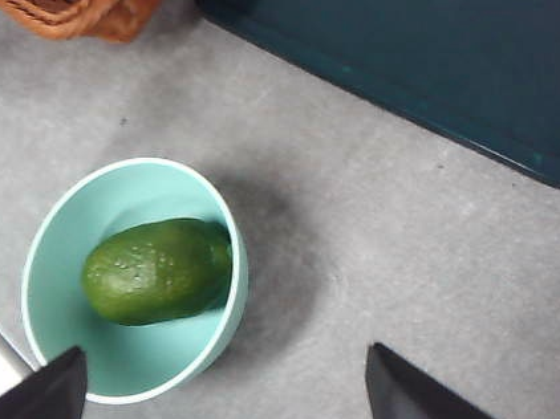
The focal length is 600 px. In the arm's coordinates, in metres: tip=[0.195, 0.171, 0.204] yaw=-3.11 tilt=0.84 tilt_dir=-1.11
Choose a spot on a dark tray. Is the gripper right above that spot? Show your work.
Dark tray: at (455, 24)
Where the gripper would land: (389, 417)
Offset right in the image ≈ 0.053 m
Offset up in the image ≈ 0.196 m
Image right, in the arm's axes = (cos(yaw), sin(yaw)) = (cos(-3.11), sin(-3.11)) = (-1.000, -0.032)
Image up, in the arm's axes = (-sin(yaw), cos(yaw)) = (0.032, -1.000)
Move = offset right × image right + offset up × image up = 0.053 × (-1.000, -0.032) + 0.196 × (0.032, -1.000) = (-0.047, -0.198) m
Target = tip + move = (0.195, 0.171) + (-0.047, -0.198) = (0.148, -0.027) m
Length of the move = √((-0.047)² + (-0.198)²) = 0.204 m
Lined up (within 0.02 m)? 0.204 ≥ 0.02, so no
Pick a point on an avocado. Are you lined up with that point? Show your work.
Avocado: at (159, 271)
Where the gripper would land: (389, 417)
Offset right in the image ≈ -0.092 m
Offset up in the image ≈ 0.064 m
Image right, in the arm's axes = (cos(yaw), sin(yaw)) = (cos(-3.11), sin(-3.11)) = (-1.000, -0.032)
Image up, in the arm's axes = (-sin(yaw), cos(yaw)) = (0.032, -1.000)
Move = offset right × image right + offset up × image up = -0.092 × (-1.000, -0.032) + 0.064 × (0.032, -1.000) = (0.094, -0.061) m
Target = tip + move = (0.195, 0.171) + (0.094, -0.061) = (0.289, 0.110) m
Length of the move = √(0.094² + (-0.061)²) = 0.112 m
Lined up (within 0.02 m)? 0.112 ≥ 0.02, so no
